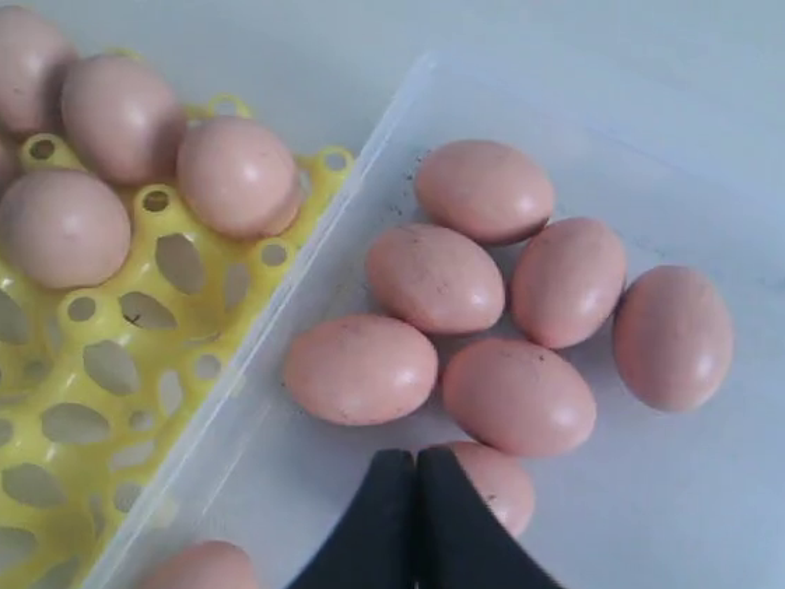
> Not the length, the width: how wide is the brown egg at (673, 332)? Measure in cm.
About 4.3cm.
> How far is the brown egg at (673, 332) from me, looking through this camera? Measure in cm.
About 25.0cm.
